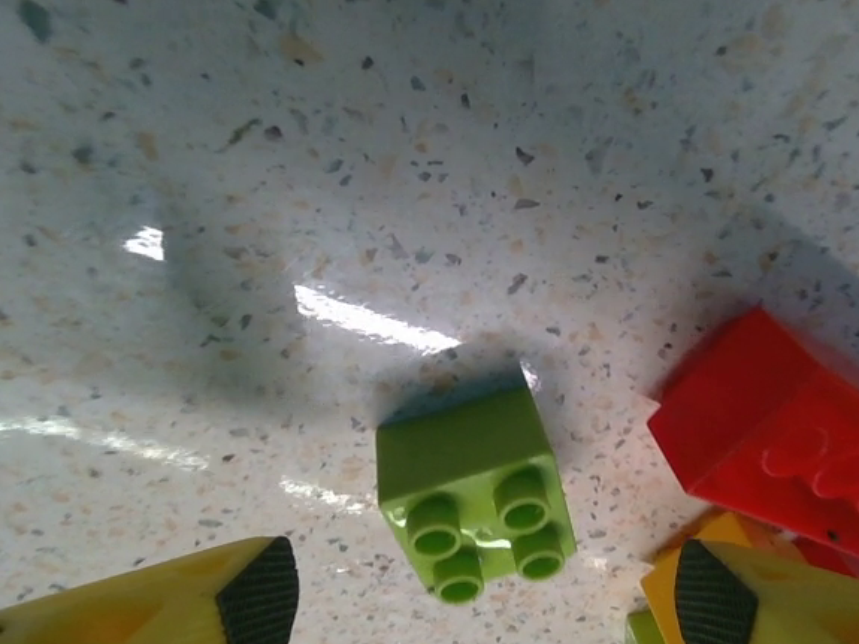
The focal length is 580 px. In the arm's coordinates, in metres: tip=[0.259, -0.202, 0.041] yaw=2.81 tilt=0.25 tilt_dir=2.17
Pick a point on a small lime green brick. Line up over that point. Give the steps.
Small lime green brick: pixel (469, 498)
Going straight down, the gripper lands at: (473, 513)
Gap right in the image ≈ 0.000 m
Gap up in the image ≈ 0.003 m
Image right, in the arm's axes = (cos(yaw), sin(yaw)) = (cos(2.81), sin(2.81)) = (-0.946, 0.326)
Image up, in the arm's axes = (-sin(yaw), cos(yaw)) = (-0.326, -0.946)
Move = gap right × image right + gap up × image up = 0.000 × (-0.946, 0.326) + 0.003 × (-0.326, -0.946) = (-0.001, -0.003) m
Target = tip + move = (0.259, -0.202) + (-0.001, -0.003) = (0.258, -0.205) m
Distance to move = √((-0.001)² + (-0.003)²) = 0.003 m
Lined up before the move (within 0.02 m)? 0.003 < 0.02, so yes
